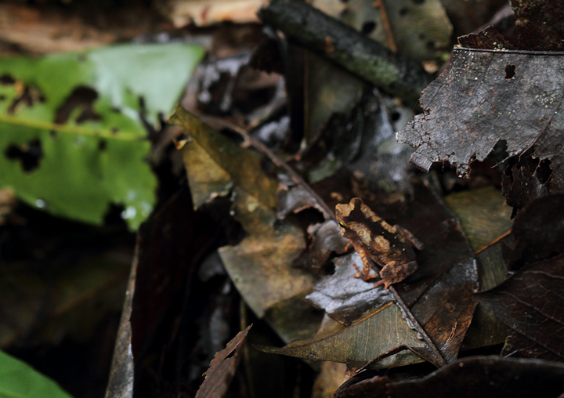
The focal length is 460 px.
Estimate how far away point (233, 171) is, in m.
0.125
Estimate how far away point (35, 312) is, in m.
0.168
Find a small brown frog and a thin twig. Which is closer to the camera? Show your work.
Small brown frog: pixel (377, 243), depth: about 10.2 cm
Thin twig: pixel (270, 157), depth: about 13.5 cm
Comparison: 10.2 < 13.5
Closer to the camera: small brown frog
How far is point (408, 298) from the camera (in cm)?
10.1
